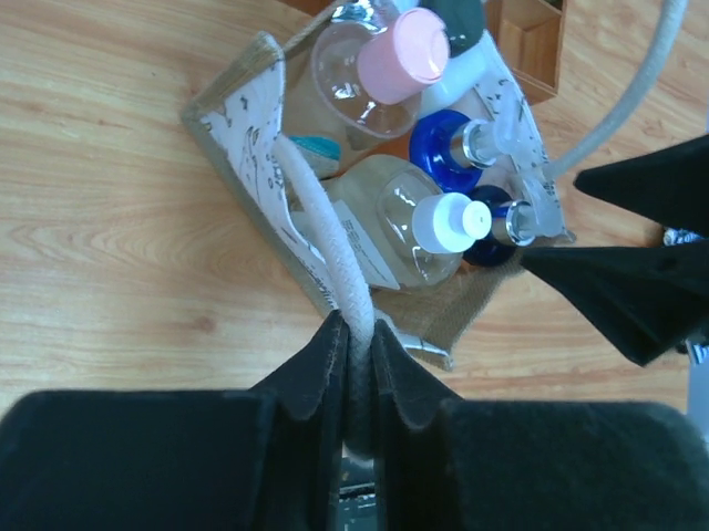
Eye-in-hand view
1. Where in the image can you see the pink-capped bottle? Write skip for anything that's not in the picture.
(404,50)
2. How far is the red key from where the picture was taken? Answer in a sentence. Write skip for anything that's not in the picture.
skip
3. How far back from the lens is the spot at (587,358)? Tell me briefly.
Roughly 0.562 m.
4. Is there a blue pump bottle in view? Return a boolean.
true
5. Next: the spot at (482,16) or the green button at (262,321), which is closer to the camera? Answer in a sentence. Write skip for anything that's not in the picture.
skip
